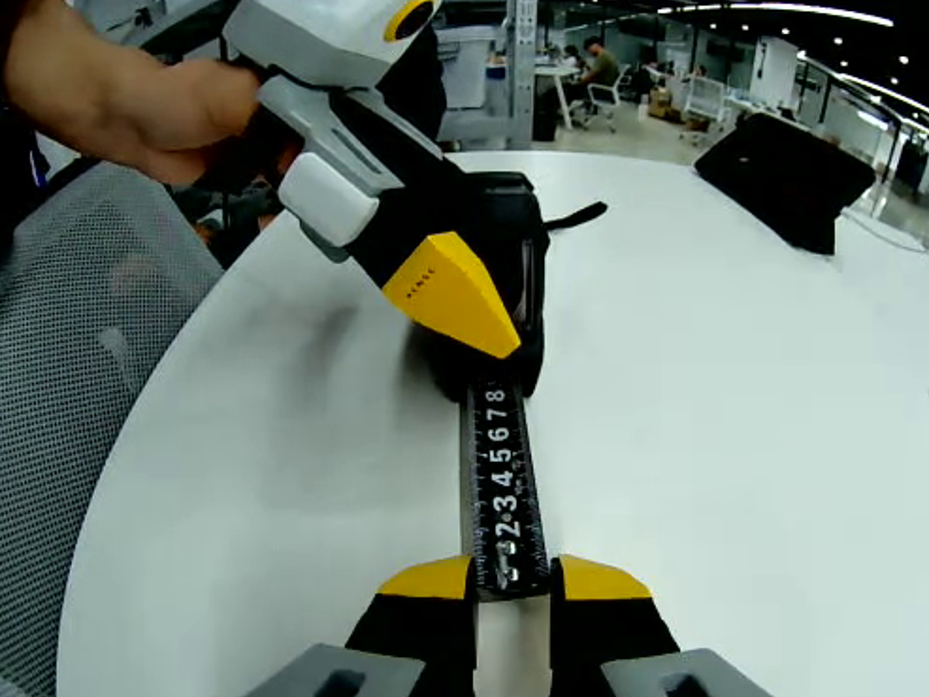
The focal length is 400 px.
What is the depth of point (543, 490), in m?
0.151
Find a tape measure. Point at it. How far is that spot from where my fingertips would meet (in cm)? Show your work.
Where the fingertips would meet: at (528, 544), depth ~ 12.5 cm
Tape measure: at (507, 551), depth ~ 11.2 cm
Forward = object depth - fingertip depth = 11.2 - 12.5 = -1.3 cm
Right of the fingertips ~ -0.7 cm
Down from the fingertips ~ -0.4 cm
Total distance = sqrt(forward**2 + right**2 + down**2) = sqrt((-1.3)**2 + (-0.7)**2 + (-0.4)**2) = 1.5 cm
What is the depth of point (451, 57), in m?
0.818
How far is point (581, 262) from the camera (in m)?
0.274
